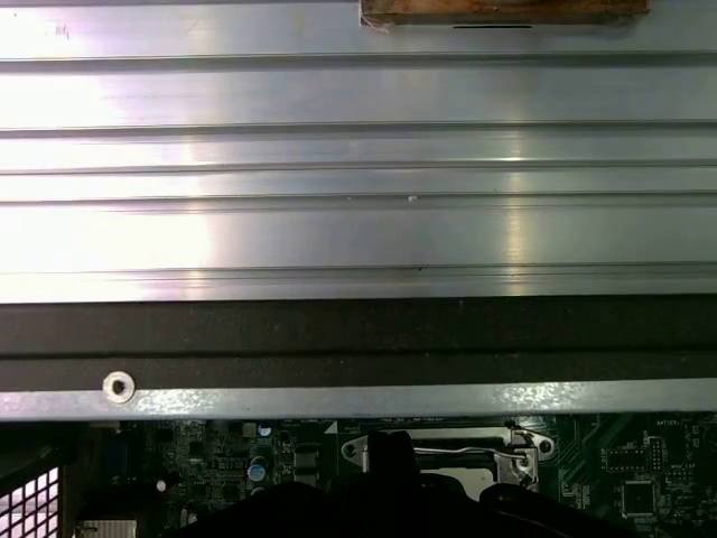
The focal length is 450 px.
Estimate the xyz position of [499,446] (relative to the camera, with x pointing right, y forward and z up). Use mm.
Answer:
(68, 211, -82)

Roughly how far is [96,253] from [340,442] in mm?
140

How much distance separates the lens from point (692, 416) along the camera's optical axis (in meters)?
0.216

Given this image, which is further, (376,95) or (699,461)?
(699,461)

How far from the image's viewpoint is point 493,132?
0.137 meters

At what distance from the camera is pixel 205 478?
0.700ft

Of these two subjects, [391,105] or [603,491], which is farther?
[603,491]

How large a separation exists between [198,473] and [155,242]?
13.8cm

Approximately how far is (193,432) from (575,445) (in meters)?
0.186

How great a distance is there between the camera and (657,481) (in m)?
0.214

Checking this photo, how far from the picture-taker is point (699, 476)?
21.4 centimetres

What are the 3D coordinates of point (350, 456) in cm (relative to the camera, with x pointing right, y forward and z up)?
(-0.3, 21.3, -8.7)

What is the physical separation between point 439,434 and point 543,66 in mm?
161

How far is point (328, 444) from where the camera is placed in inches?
8.42

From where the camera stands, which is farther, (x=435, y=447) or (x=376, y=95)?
(x=435, y=447)

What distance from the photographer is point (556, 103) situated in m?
0.137

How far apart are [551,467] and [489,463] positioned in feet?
0.110

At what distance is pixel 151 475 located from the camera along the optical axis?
213 millimetres

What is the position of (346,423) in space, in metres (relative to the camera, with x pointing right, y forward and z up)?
(-0.005, 0.214, -0.072)

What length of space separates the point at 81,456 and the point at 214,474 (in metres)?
0.058

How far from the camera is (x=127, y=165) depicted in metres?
0.132
